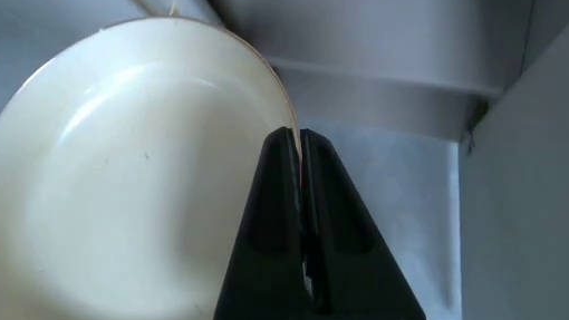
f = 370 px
Input: Which has more distance from the camera: the point at (x=417, y=263) or the point at (x=127, y=69)? Return JSON.
Output: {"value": "point at (x=417, y=263)"}
Input: Which one is more distant from the lens: the point at (x=180, y=60) or the point at (x=494, y=127)? Return JSON.
Output: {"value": "point at (x=494, y=127)"}
Input: Tell me the distance from the camera to the point at (x=167, y=36). (in inches) Roughly is fine. Return JSON.
Output: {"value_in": 6}
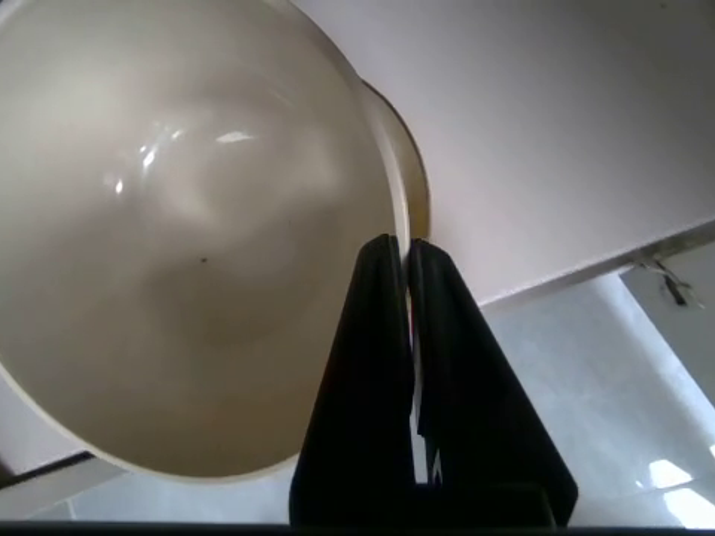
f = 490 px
Input: Which has more distance from the camera: the point at (x=15, y=322) or the point at (x=210, y=285)? Return JSON.
Output: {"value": "point at (x=210, y=285)"}
Input: Which one is more distant from the lens: the point at (x=207, y=152) or the point at (x=134, y=48)? Return JSON.
Output: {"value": "point at (x=207, y=152)"}
Input: Tell me the distance from the camera to the point at (x=450, y=241). (in inches) Roughly is fine. Return JSON.
Output: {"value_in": 8}
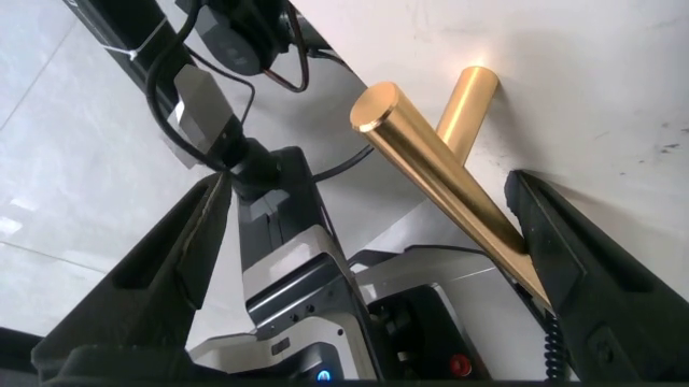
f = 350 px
Input: Which has more distance from the camera: the point at (x=30, y=45) or the point at (x=48, y=131)? Return JSON.
Output: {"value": "point at (x=48, y=131)"}
Input: Which one is more distant from the lens: the point at (x=58, y=67) or the point at (x=362, y=181)? Return JSON.
Output: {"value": "point at (x=362, y=181)"}
Input: Tell me the distance from the camera to the point at (x=121, y=157). (in inches) Roughly is fine. Return JSON.
Output: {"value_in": 26}
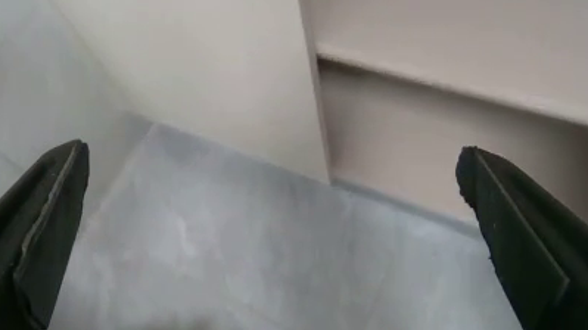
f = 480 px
Input: Which has more distance from the camera: the point at (x=53, y=190) or the point at (x=338, y=87)? Return JSON.
Output: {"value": "point at (x=338, y=87)"}
Input: Which one is more distant from the lens: the point at (x=5, y=92) or the point at (x=301, y=292)? Return JSON.
Output: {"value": "point at (x=301, y=292)"}
Input: Tell me the distance from the camera to the point at (x=388, y=121). (in inches) Roughly is fine. Return JSON.
Output: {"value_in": 31}
